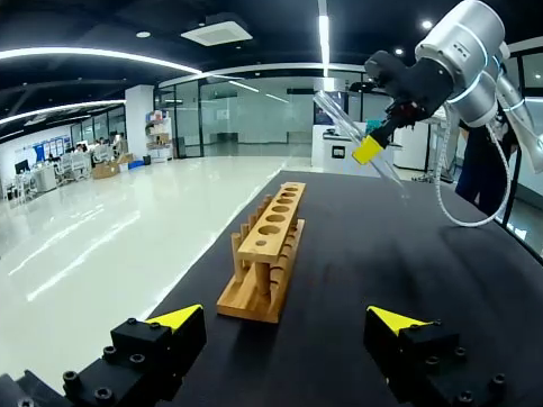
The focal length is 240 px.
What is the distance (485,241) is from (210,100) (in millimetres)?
6812

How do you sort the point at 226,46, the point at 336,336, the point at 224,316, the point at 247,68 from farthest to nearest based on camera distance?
the point at 247,68
the point at 226,46
the point at 224,316
the point at 336,336

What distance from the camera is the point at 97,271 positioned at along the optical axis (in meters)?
1.684

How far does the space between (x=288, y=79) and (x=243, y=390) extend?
6613 mm

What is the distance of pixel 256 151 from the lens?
5.963m

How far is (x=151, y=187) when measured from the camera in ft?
14.005

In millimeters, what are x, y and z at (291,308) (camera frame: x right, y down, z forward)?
(21, 118, 247)

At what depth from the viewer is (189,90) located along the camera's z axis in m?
5.992

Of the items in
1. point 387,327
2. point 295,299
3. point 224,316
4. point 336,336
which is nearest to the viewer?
point 387,327

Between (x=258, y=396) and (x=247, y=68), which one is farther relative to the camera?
(x=247, y=68)

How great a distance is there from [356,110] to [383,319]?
603.3cm

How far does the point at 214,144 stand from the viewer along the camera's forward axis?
20.969ft

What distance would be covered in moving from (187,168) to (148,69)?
9.097ft

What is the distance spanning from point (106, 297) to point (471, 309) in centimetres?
200.8

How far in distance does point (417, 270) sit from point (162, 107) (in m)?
7.433

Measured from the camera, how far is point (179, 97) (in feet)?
19.834

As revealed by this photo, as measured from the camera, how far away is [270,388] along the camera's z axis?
15.0cm

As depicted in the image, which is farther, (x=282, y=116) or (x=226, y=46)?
(x=282, y=116)

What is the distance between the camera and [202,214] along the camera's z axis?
2.930 m

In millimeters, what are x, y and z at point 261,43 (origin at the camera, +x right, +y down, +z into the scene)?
(-296, -3337, 4109)

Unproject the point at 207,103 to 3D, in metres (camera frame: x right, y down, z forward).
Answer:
(-1.838, -2.808, 6.103)

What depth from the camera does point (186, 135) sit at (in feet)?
20.893

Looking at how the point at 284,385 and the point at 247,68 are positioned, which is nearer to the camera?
the point at 284,385
